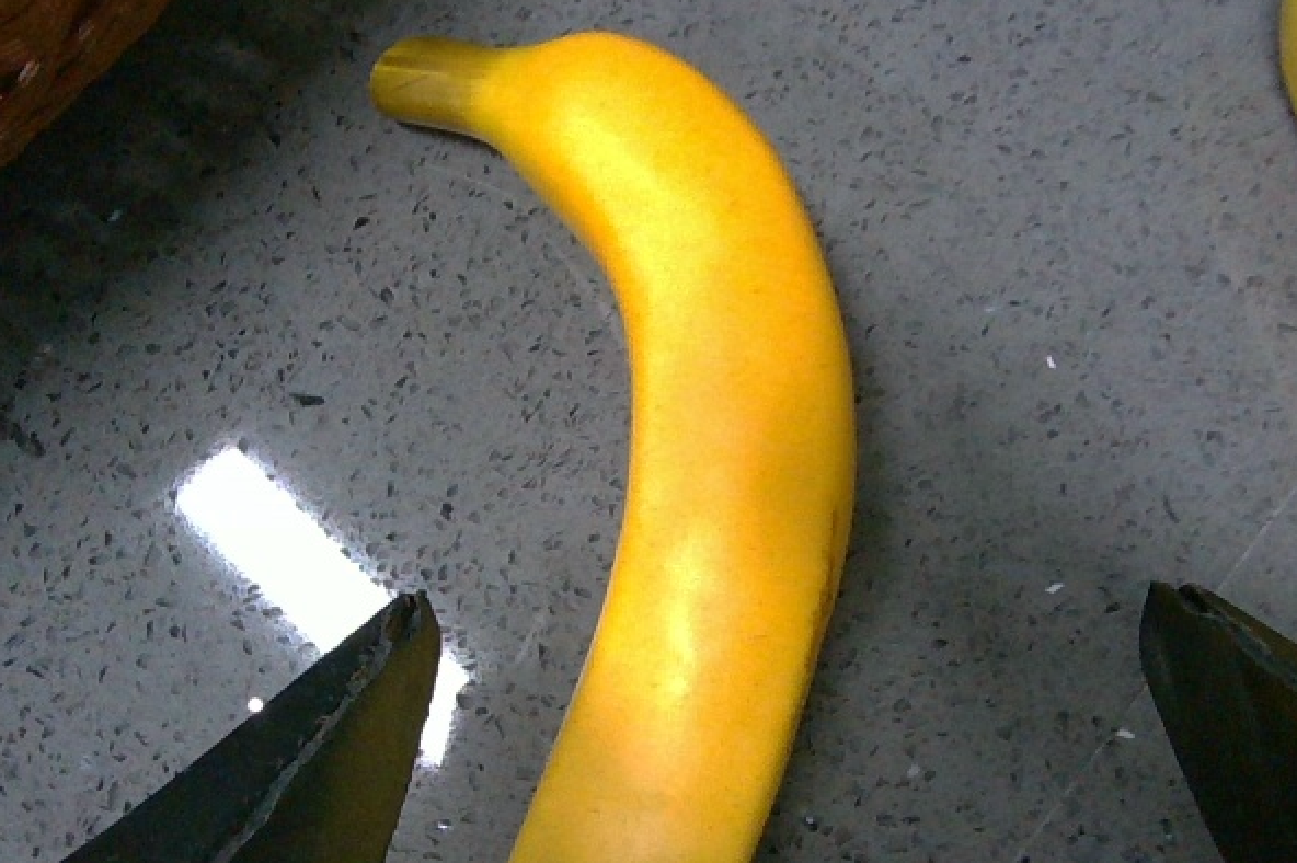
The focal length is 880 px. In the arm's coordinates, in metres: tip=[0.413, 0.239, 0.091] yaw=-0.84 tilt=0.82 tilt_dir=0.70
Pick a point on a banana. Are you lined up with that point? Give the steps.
Banana: pixel (717, 428)
Spot straight below the gripper: (741, 624)
Offset right in the picture ≈ -0.004 m
Offset up in the picture ≈ 0.029 m
Picture right, in the arm's axes = (cos(yaw), sin(yaw)) = (cos(-0.84), sin(-0.84)) = (0.667, -0.745)
Picture up, in the arm's axes = (-sin(yaw), cos(yaw)) = (0.745, 0.667)
Move = offset right · picture right + offset up · picture up = -0.004 · (0.667, -0.745) + 0.029 · (0.745, 0.667) = (0.019, 0.022) m
New position = tip + move = (0.413, 0.239) + (0.019, 0.022) = (0.432, 0.261) m
Distance to move = √(0.019² + 0.022²) = 0.029 m
Lined up (within 0.02 m)? 0.029 ≥ 0.02, so no
